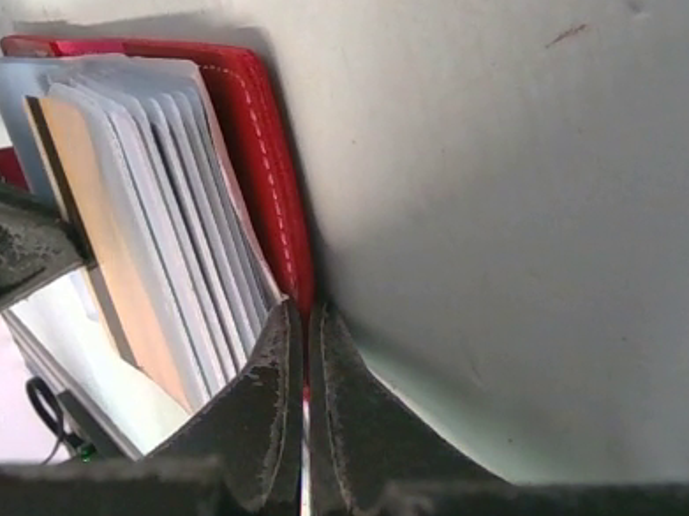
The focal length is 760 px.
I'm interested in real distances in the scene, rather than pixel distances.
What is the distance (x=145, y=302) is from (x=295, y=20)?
0.092 m

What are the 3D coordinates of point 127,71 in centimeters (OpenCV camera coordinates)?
(-4.4, -3.8, 15.1)

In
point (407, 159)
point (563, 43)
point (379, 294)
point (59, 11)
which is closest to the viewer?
point (563, 43)

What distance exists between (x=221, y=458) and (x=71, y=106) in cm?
11.2

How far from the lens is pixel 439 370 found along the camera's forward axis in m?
0.125

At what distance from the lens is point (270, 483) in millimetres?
71

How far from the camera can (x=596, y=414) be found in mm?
98

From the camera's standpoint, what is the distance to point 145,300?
180 millimetres

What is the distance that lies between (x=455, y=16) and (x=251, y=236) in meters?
0.071

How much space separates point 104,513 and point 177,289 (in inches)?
5.07

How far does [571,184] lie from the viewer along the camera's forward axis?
84 millimetres

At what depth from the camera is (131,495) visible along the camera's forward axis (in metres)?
0.032

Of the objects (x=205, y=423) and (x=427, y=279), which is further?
(x=427, y=279)

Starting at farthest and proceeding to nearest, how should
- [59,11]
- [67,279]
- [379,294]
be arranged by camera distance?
1. [67,279]
2. [59,11]
3. [379,294]

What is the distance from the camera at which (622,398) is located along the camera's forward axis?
0.305ft

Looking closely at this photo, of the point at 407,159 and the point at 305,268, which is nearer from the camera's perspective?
the point at 407,159

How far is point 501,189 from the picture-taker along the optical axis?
0.094 m

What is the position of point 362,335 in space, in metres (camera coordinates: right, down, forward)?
(0.003, 0.014, 0.141)

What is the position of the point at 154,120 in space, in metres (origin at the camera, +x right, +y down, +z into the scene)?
(-0.035, -0.025, 0.137)

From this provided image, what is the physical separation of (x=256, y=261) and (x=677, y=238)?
0.291 feet

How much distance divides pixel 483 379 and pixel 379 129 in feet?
0.133

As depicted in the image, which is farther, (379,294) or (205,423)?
(379,294)

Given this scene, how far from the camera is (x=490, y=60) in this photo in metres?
0.085
